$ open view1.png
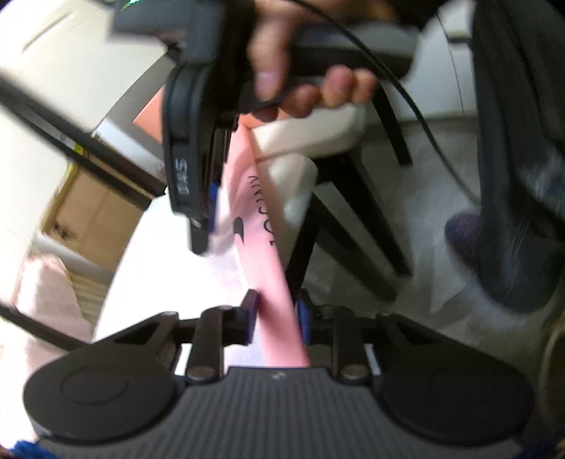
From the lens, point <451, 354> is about 2.3 inches away.
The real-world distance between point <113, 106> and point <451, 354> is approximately 22.4 inches.
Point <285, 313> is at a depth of 5.5 inches.
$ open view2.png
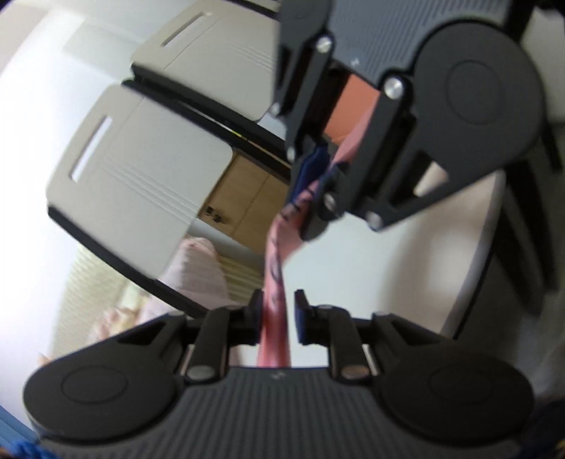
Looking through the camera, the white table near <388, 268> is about 9.1 inches away.
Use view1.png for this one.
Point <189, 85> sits 4.0 inches from the camera.
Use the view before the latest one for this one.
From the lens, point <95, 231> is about 29.3 inches away.
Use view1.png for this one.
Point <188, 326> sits 3.7 inches from the camera.
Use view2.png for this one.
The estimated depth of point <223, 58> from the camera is 16.8 inches.
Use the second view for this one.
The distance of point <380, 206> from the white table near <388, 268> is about 6.7 inches.
